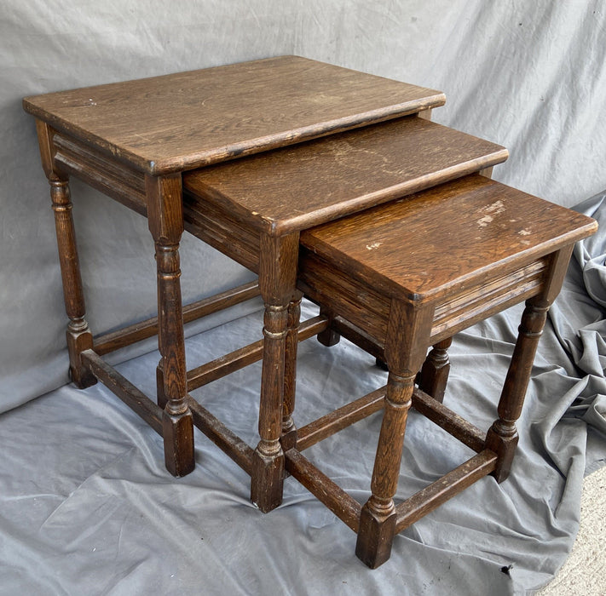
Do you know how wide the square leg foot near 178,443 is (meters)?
0.040 meters

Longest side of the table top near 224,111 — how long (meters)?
0.565 meters

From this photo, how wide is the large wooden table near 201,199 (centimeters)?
51.8 centimeters

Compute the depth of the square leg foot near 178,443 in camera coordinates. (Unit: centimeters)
159.3 centimeters

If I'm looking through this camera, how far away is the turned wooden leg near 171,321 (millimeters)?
1498 millimeters

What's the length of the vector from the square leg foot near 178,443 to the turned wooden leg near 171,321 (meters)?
0.197 meters

